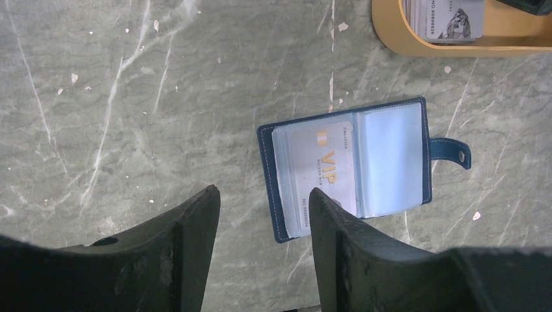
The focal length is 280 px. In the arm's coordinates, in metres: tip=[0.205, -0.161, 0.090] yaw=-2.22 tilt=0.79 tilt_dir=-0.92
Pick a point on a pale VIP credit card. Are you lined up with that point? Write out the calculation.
Pale VIP credit card: pixel (321, 142)
Spot straight below the gripper: (240, 165)
Offset right in the image ≈ 0.063 m
Offset up in the image ≈ 0.019 m
Image right, in the arm's axes = (cos(yaw), sin(yaw)) = (cos(-2.22), sin(-2.22)) = (-0.605, -0.797)
Image up, in the arm's axes = (-sin(yaw), cos(yaw)) = (0.797, -0.605)
Move = offset right × image right + offset up × image up = 0.063 × (-0.605, -0.797) + 0.019 × (0.797, -0.605) = (-0.023, -0.062) m
Target = tip + move = (0.205, -0.161) + (-0.023, -0.062) = (0.182, -0.223) m
Distance to move = √((-0.023)² + (-0.062)²) = 0.066 m
Lined up (within 0.02 m)? 0.066 ≥ 0.02, so no
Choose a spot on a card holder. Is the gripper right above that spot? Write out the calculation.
Card holder: pixel (396, 146)
Spot straight below the gripper: (240, 165)
Offset right in the image ≈ 0.133 m
Offset up in the image ≈ 0.015 m
Image right, in the arm's axes = (cos(yaw), sin(yaw)) = (cos(-2.22), sin(-2.22)) = (-0.605, -0.797)
Image up, in the arm's axes = (-sin(yaw), cos(yaw)) = (0.797, -0.605)
Move = offset right × image right + offset up × image up = 0.133 × (-0.605, -0.797) + 0.015 × (0.797, -0.605) = (-0.069, -0.115) m
Target = tip + move = (0.205, -0.161) + (-0.069, -0.115) = (0.136, -0.276) m
Distance to move = √((-0.069)² + (-0.115)²) = 0.134 m
Lined up (within 0.02 m)? 0.134 ≥ 0.02, so no
